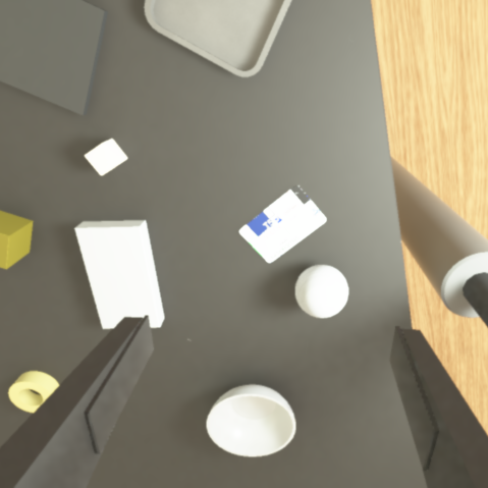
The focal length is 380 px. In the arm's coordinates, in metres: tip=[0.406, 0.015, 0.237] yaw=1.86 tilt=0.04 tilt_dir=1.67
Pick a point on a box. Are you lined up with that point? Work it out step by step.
Box: pixel (120, 270)
Going straight down, the gripper lands at: (279, 154)
Error right in the image ≈ -0.178 m
Error up in the image ≈ -0.132 m
Image right, in the arm's axes = (cos(yaw), sin(yaw)) = (cos(1.86), sin(1.86)) = (-0.285, 0.958)
Image up, in the arm's axes = (-sin(yaw), cos(yaw)) = (-0.958, -0.285)
Move = error right * image right + error up * image up = -0.178 * (-0.285, 0.958) + (-0.132) * (-0.958, -0.285) = (0.177, -0.133) m
Goal = tip + move = (0.406, 0.015) + (0.177, -0.133) = (0.583, -0.118) m
Distance to move = sqrt(0.177^2 + (-0.133)^2) = 0.221 m
Lined up (within 0.02 m)? 0.221 >= 0.02, so no
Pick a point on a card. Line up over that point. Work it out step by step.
Card: pixel (283, 224)
Going straight down, the gripper lands at: (279, 154)
Error right in the image ≈ 0.006 m
Error up in the image ≈ -0.079 m
Image right, in the arm's axes = (cos(yaw), sin(yaw)) = (cos(1.86), sin(1.86)) = (-0.285, 0.958)
Image up, in the arm's axes = (-sin(yaw), cos(yaw)) = (-0.958, -0.285)
Move = error right * image right + error up * image up = 0.006 * (-0.285, 0.958) + (-0.079) * (-0.958, -0.285) = (0.074, 0.028) m
Goal = tip + move = (0.406, 0.015) + (0.074, 0.028) = (0.480, 0.043) m
Distance to move = sqrt(0.074^2 + 0.028^2) = 0.079 m
Already lined up (within 0.02 m)? 0.079 >= 0.02, so no
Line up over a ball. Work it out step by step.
Ball: pixel (321, 290)
Going straight down, the gripper lands at: (279, 154)
Error right in the image ≈ 0.047 m
Error up in the image ≈ -0.132 m
Image right, in the arm's axes = (cos(yaw), sin(yaw)) = (cos(1.86), sin(1.86)) = (-0.285, 0.958)
Image up, in the arm's axes = (-sin(yaw), cos(yaw)) = (-0.958, -0.285)
Move = error right * image right + error up * image up = 0.047 * (-0.285, 0.958) + (-0.132) * (-0.958, -0.285) = (0.113, 0.083) m
Goal = tip + move = (0.406, 0.015) + (0.113, 0.083) = (0.519, 0.098) m
Distance to move = sqrt(0.113^2 + 0.083^2) = 0.140 m
Already lined up (within 0.02 m)? 0.140 >= 0.02, so no
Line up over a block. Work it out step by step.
Block: pixel (106, 156)
Going straight down, the gripper lands at: (279, 154)
Error right in the image ≈ -0.170 m
Error up in the image ≈ -0.001 m
Image right, in the arm's axes = (cos(yaw), sin(yaw)) = (cos(1.86), sin(1.86)) = (-0.285, 0.958)
Image up, in the arm's axes = (-sin(yaw), cos(yaw)) = (-0.958, -0.285)
Move = error right * image right + error up * image up = -0.170 * (-0.285, 0.958) + (-0.001) * (-0.958, -0.285) = (0.049, -0.163) m
Goal = tip + move = (0.406, 0.015) + (0.049, -0.163) = (0.455, -0.148) m
Distance to move = sqrt(0.049^2 + (-0.163)^2) = 0.170 m
Already lined up (within 0.02 m)? 0.170 >= 0.02, so no
